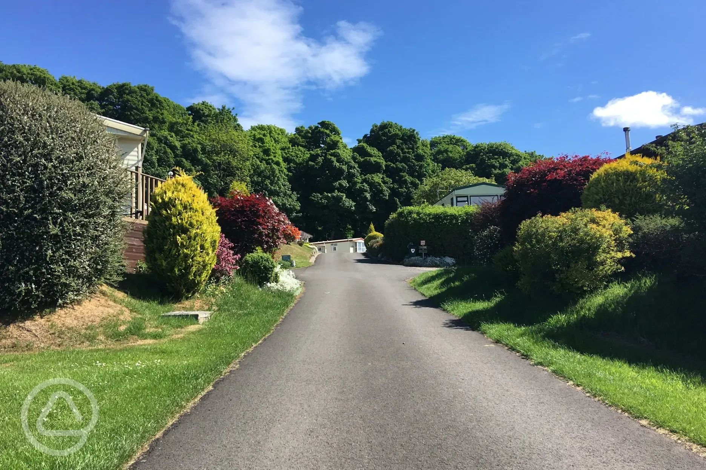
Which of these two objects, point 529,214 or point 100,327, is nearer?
point 100,327

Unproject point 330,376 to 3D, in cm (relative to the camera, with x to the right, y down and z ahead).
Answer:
(-30, 190, 584)

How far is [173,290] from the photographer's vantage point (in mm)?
10297

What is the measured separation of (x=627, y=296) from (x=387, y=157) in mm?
57911

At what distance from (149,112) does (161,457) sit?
4983cm

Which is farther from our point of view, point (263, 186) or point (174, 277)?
point (263, 186)

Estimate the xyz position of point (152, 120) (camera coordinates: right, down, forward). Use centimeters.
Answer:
(-2119, -1212, 4603)

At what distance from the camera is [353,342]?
789 centimetres

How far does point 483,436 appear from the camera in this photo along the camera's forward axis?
3961 mm

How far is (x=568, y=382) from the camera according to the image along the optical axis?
18.2 ft

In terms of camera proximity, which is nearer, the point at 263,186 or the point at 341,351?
the point at 341,351

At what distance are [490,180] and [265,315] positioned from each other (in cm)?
5235

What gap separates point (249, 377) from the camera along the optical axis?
5.79 m

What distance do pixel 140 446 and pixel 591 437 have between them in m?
3.98

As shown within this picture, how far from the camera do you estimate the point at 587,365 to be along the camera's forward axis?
241 inches

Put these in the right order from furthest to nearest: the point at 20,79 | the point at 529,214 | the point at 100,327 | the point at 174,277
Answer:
the point at 20,79 → the point at 529,214 → the point at 174,277 → the point at 100,327

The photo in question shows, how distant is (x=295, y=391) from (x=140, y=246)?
820 cm

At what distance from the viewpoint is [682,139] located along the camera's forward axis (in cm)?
864

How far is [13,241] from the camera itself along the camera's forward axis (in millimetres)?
6867

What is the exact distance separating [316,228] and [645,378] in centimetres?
5592

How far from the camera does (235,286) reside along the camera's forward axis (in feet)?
41.1

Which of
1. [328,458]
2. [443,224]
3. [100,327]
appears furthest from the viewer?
[443,224]

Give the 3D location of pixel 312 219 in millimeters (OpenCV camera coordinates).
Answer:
(-5635, -2123, 60406)
